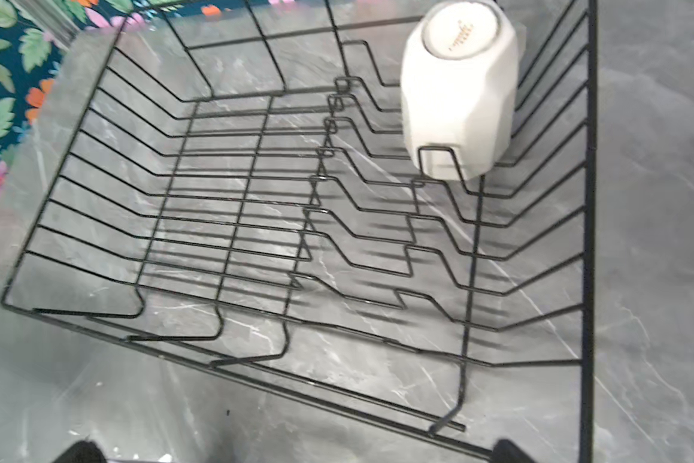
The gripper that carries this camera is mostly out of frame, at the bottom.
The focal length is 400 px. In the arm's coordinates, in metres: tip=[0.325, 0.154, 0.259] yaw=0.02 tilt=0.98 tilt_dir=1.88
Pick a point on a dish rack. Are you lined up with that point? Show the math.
Dish rack: at (248, 241)
Spot straight below the gripper: (419, 443)
Offset right in the picture: about -0.149 m
Offset up in the picture: about 0.182 m
Picture right, in the arm's axes = (cos(yaw), sin(yaw)) = (cos(0.02), sin(0.02)) = (1.000, 0.020)
Picture up, in the arm's axes = (-sin(yaw), cos(yaw)) = (-0.020, 1.000)
Move = offset right * picture right + offset up * picture up = -0.149 * (1.000, 0.020) + 0.182 * (-0.020, 1.000) = (-0.153, 0.179) m
Target = tip + move = (0.325, 0.154) + (-0.153, 0.179) = (0.172, 0.333) m
Length of the move = sqrt((-0.153)^2 + 0.179^2) = 0.235 m
Lined up (within 0.02 m)? 0.235 >= 0.02, so no
